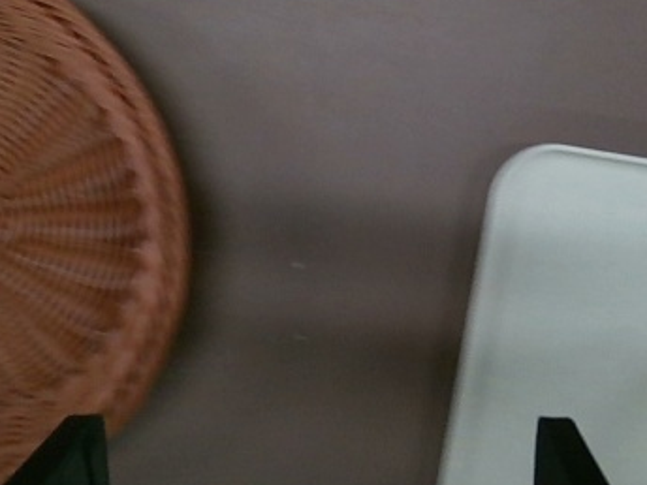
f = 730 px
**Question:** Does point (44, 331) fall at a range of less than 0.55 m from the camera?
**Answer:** Yep

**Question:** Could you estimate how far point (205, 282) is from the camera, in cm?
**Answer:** 43.2 cm

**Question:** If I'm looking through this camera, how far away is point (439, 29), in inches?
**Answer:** 15.5 in

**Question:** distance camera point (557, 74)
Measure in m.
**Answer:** 0.391 m

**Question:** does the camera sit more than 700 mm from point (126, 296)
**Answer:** Nope

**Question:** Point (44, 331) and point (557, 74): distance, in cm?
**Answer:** 32.5 cm

